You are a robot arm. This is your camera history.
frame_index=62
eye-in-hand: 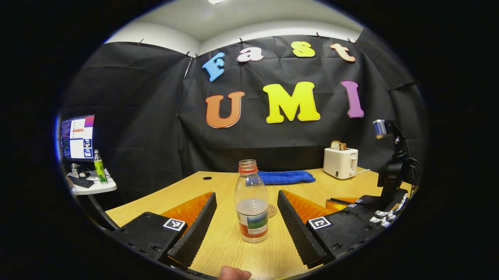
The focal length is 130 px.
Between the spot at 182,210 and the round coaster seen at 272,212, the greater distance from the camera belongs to the round coaster seen at 272,212.
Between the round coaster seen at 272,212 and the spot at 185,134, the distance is 82 cm.
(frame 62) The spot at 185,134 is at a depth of 85 cm.
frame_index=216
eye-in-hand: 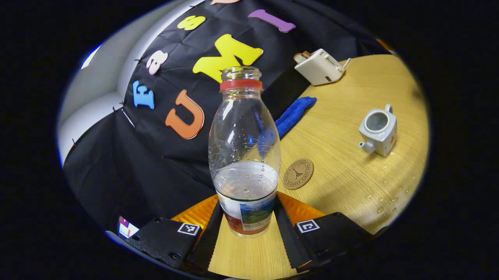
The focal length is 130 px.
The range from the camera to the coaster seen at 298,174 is 27 cm.
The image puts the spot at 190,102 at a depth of 63 cm.
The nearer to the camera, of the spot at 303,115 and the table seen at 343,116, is the table seen at 343,116.
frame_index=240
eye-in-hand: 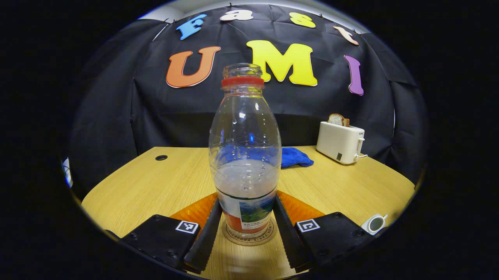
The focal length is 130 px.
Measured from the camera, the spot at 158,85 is 45 cm away.
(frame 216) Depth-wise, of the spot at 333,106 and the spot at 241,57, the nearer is the spot at 333,106.
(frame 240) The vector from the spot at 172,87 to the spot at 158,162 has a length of 40 cm.
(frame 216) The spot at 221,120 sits 9 cm from the camera.
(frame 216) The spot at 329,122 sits 30 cm from the camera.
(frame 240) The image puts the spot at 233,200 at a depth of 9 cm.
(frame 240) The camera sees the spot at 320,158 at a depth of 43 cm.
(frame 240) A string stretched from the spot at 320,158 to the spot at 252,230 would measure 42 cm.
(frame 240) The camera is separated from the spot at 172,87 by 46 cm.
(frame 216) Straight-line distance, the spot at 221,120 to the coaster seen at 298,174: 25 cm.
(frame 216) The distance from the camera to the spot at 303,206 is 9 cm.
